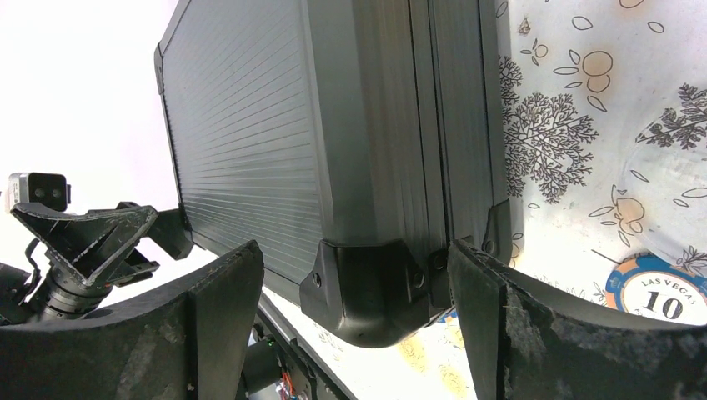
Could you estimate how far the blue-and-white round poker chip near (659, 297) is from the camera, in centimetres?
14.3 cm.
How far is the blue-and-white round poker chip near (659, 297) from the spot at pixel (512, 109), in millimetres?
101 mm.
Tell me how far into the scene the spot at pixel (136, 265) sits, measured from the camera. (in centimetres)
38.2 cm.
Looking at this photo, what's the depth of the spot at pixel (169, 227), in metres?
0.418 m.
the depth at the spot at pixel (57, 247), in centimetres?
30.9 cm.
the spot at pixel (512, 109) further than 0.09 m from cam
Yes.
